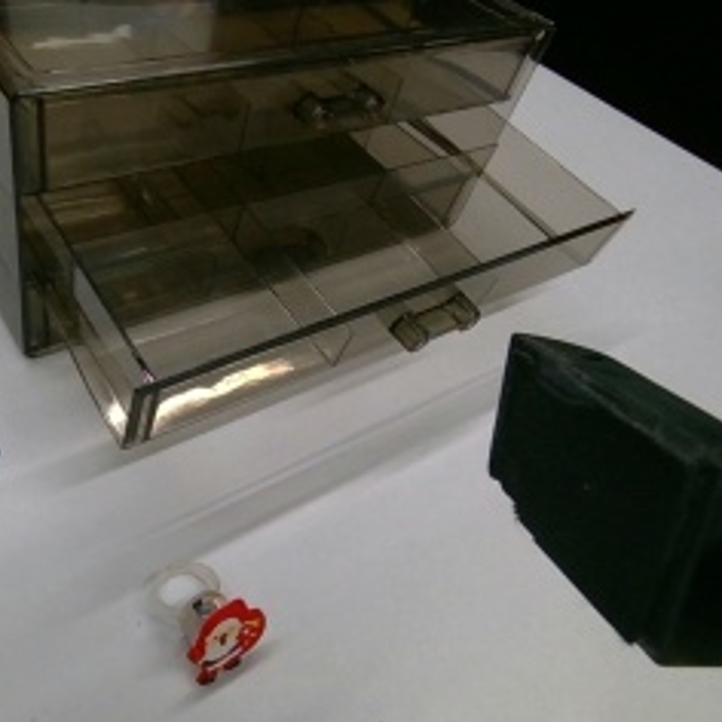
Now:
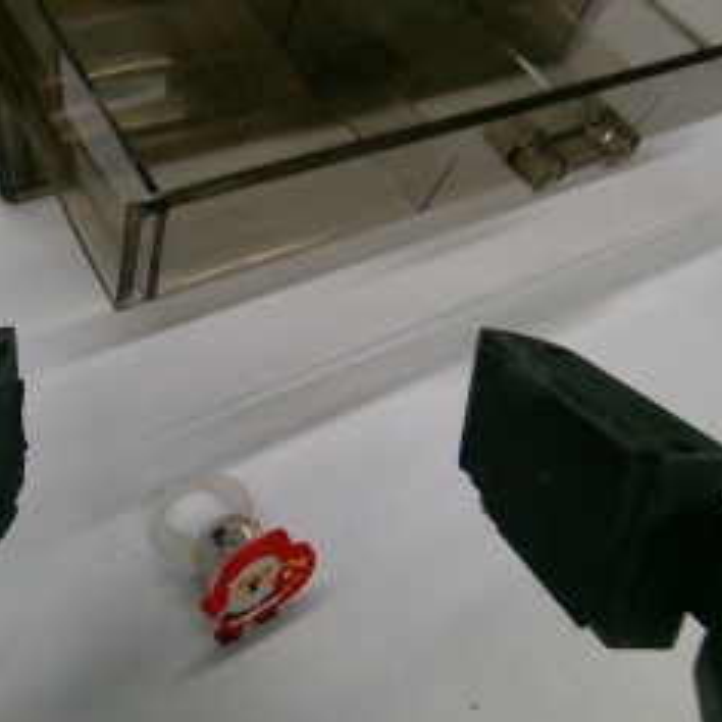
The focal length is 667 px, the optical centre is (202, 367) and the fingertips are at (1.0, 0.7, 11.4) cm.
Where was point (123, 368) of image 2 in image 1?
[122, 485]
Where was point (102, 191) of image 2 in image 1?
[100, 349]
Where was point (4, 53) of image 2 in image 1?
[34, 258]
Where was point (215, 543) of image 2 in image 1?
[195, 611]
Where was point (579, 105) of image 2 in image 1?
[440, 290]
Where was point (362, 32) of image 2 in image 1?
[291, 225]
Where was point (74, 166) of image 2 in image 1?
[80, 331]
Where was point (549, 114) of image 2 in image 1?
[415, 300]
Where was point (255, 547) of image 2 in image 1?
[223, 611]
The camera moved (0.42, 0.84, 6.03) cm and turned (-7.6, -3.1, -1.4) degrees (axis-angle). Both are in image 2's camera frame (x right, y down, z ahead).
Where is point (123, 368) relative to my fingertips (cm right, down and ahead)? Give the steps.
Same point in image 1: (122, 485)
Lens distortion: small
Without the rotation = (122, 485) rotated by (7.6, 3.1, 1.4) degrees = (158, 393)
Parallax in x = 158 - 123 = 35 px
Pixels from centre = 158 - 202 = -44 px
Depth = (focal length * move right - pixels from centre * move ahead) / parallax = (667 * 0.42 - (-44) * 6.03) / 35 = (280.14 - (-265.32)) / 35 = 545.46 / 35 = 15.6 cm
Right of the camera = (x - centre x) * depth / focal length = (123 - 202) * 15.6 / 667 = -1.8 cm
Down from the camera = (y - centre y) * depth / focal length = (368 - 367) * 15.6 / 667 = 0.0 cm
From the fingertips = (right, down, depth) - fingertips = (-1.8, 0.0, 15.6) - (1.0, 0.7, 11.4) = (-2.8, -0.7, 4.2) cm
Is that point where the fingertips would close? no
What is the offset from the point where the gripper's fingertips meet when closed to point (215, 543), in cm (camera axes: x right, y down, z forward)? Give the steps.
Same point in image 1: (195, 611)
Lens distortion: small, but the shift is too small to rely on once the turn is undone
Depth by eye ≈ 12.4 cm
Right of the camera = (x - centre x) * depth / focal length = (215 - 202) * 12.4 / 667 = 0.2 cm
Down from the camera = (y - centre y) * depth / focal length = (543 - 367) * 12.4 / 667 = 3.3 cm
From the fingertips = (right, down, depth) - fingertips = (0.2, 3.3, 12.4) - (1.0, 0.7, 11.4) = (-0.8, 2.6, 1.0) cm
Is that point where the fingertips would close? no
